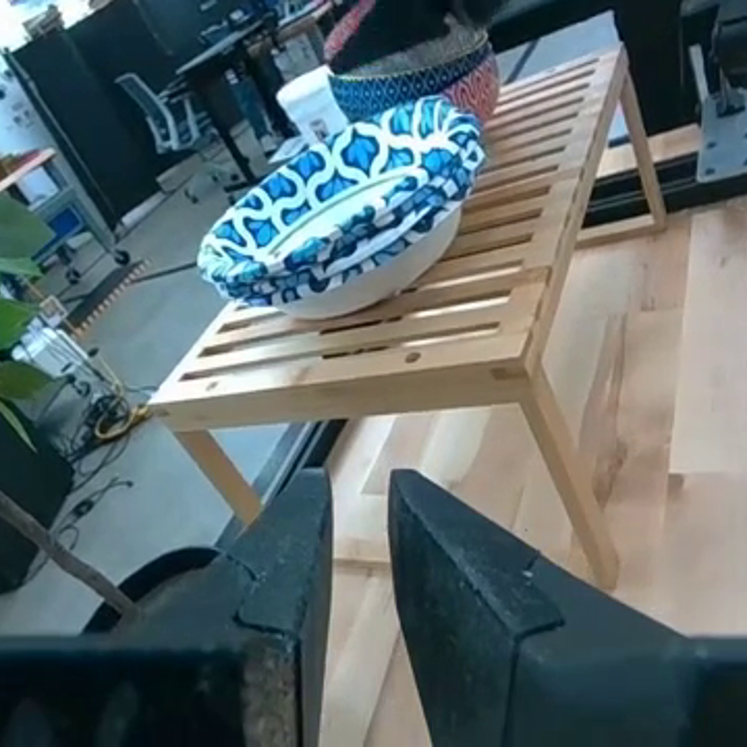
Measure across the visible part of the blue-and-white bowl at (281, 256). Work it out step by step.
Real size ≈ 16.4 cm
Opposite edges: (212, 283), (478, 134)
Size in the image = sqrt((478 - 212)^2 + (283 - 134)^2) = 305 px
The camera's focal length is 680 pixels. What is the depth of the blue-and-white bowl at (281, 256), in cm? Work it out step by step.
Depth = focal length * real size / size in the image = 680 * 16.4 / 305 = 36.6 cm
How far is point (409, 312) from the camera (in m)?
0.37
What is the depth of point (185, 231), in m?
5.11
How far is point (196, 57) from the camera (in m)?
4.65
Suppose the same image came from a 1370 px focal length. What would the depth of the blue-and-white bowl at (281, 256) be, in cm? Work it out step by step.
Depth = focal length * real size / size in the image = 1370 * 16.4 / 305 = 73.7 cm
